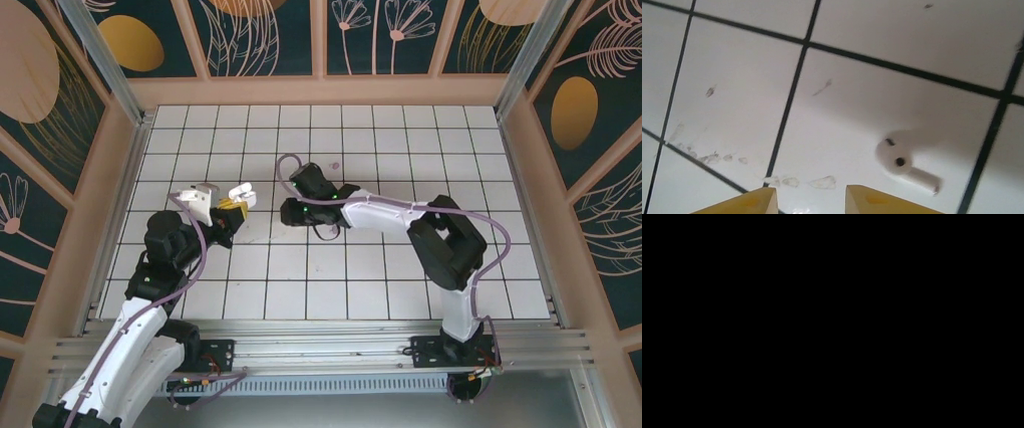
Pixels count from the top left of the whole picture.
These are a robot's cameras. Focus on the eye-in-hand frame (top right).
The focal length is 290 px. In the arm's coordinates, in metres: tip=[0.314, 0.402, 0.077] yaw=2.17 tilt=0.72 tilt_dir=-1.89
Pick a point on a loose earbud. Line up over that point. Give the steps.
Loose earbud: pixel (901, 161)
Going straight down, the gripper lands at: (869, 170)
Error right in the picture ≈ 0.016 m
Error up in the picture ≈ 0.005 m
Picture right, in the arm's axes = (cos(yaw), sin(yaw)) = (cos(2.17), sin(2.17)) = (-0.564, 0.826)
Picture up, in the arm's axes = (-sin(yaw), cos(yaw)) = (-0.826, -0.564)
Move = error right × picture right + error up × picture up = 0.016 × (-0.564, 0.826) + 0.005 × (-0.826, -0.564) = (-0.013, 0.010) m
New position = tip + move = (0.314, 0.402) + (-0.013, 0.010) = (0.301, 0.412) m
Length of the move = √((-0.013)² + 0.010²) = 0.016 m
Lined up before the move (within 0.02 m)? 0.016 < 0.02, so yes
